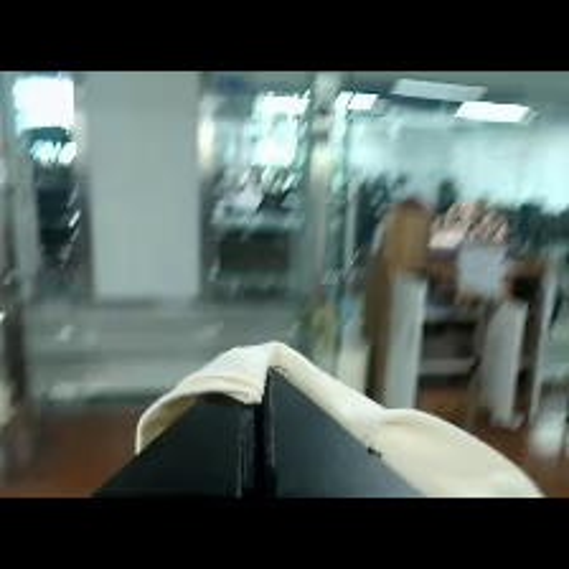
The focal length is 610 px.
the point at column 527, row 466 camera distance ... 2.86 m
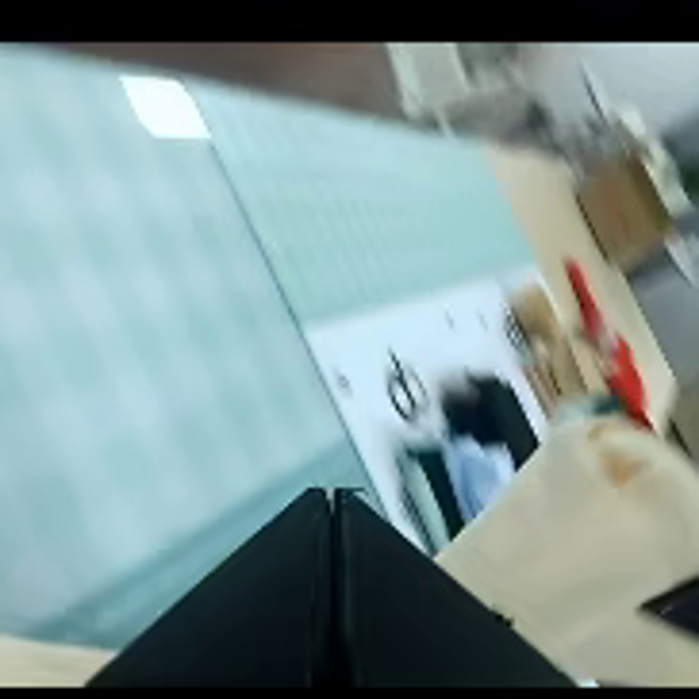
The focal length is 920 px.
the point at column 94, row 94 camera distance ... 0.76 m
